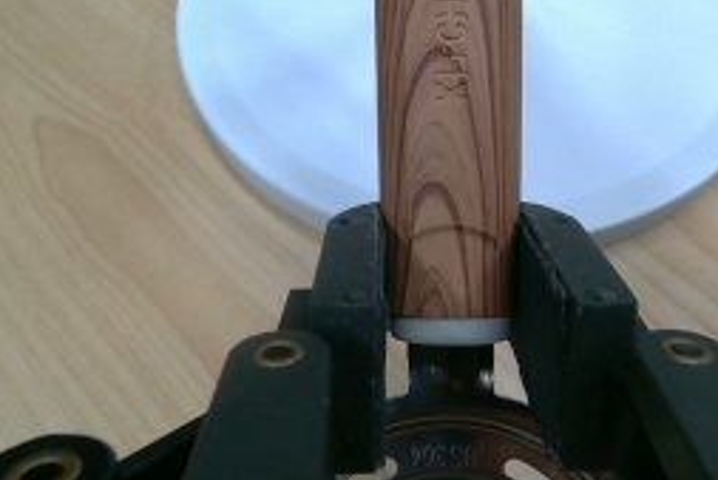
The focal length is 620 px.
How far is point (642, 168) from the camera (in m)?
0.176
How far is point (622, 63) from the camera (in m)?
0.193
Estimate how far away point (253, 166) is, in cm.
18.0
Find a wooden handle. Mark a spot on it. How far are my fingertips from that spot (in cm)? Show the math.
Where the fingertips would meet: pixel (461, 274), depth: about 11.2 cm
Wooden handle: pixel (446, 80), depth: about 9.6 cm
Forward = object depth - fingertip depth = 9.6 - 11.2 = -1.6 cm
Right of the fingertips: about -0.3 cm
Down from the fingertips: about -3.1 cm
Distance = sqrt(forward^2 + right^2 + down^2) = sqrt((-1.6)^2 + (-0.3)^2 + (-3.1)^2) = 3.5 cm
